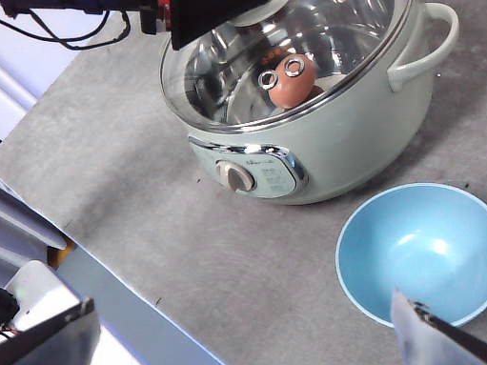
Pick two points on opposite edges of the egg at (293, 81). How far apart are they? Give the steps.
Physical span ~ 3.6 cm
Opposite edges: (278, 77), (312, 87)
Span in pixels = sqrt((312 - 278)**2 + (87 - 77)**2) = 35 px
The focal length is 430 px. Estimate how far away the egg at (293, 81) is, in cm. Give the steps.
Distance = focal length * physical span / span in pixels = 430 * 3.6 / 35 = 44.2 cm
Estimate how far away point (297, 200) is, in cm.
41.3
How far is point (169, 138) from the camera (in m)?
0.598
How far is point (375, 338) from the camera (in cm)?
35.6
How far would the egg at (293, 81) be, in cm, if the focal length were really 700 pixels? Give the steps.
Distance = focal length * physical span / span in pixels = 700 * 3.6 / 35 = 72.0 cm
